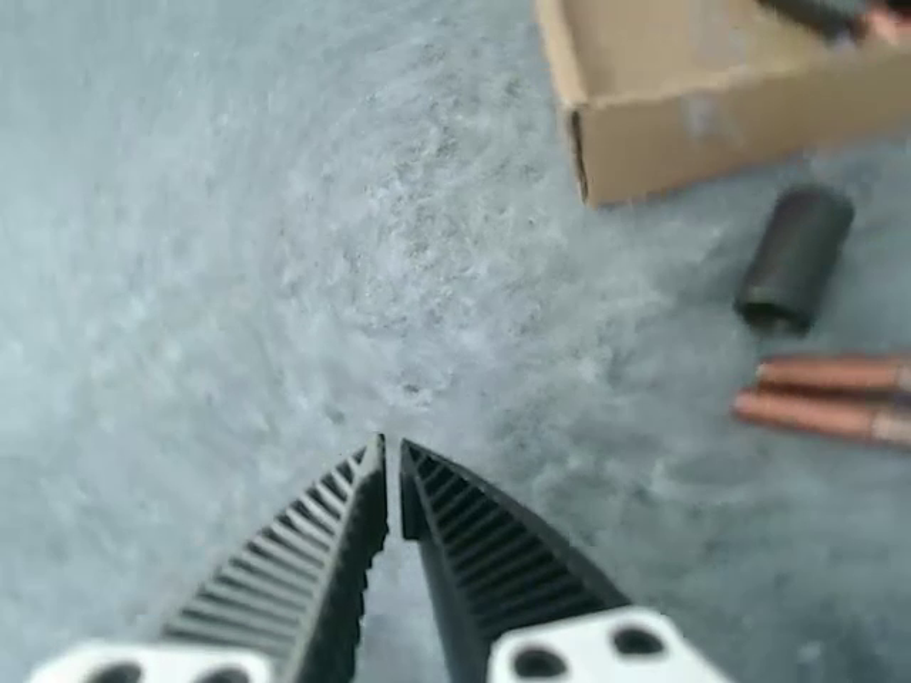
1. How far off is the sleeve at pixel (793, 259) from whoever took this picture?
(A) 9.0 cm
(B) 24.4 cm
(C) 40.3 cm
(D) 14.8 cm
D
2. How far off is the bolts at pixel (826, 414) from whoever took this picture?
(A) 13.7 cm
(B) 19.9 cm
A
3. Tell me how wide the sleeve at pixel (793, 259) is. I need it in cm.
1.7 cm
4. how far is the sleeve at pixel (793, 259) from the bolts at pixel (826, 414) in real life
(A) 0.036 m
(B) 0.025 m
A
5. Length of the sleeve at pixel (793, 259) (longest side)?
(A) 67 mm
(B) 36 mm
B
